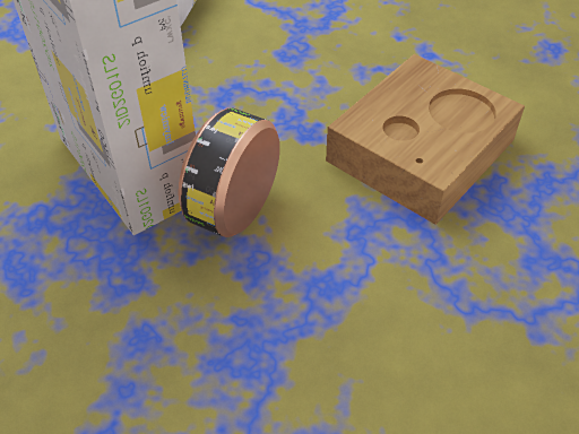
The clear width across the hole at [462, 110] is 5.1 centimetres.
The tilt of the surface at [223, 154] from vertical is 64°.
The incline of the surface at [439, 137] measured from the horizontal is 0°.
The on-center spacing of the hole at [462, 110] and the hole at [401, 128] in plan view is 5.2 centimetres.
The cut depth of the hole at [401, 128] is 0.7 centimetres.
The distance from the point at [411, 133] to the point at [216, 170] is 16.6 centimetres.
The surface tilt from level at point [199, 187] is 60°.
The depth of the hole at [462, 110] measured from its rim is 0.6 centimetres.
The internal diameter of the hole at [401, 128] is 2.7 centimetres.
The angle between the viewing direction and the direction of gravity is 40°.
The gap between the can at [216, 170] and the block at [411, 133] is 4.3 centimetres.
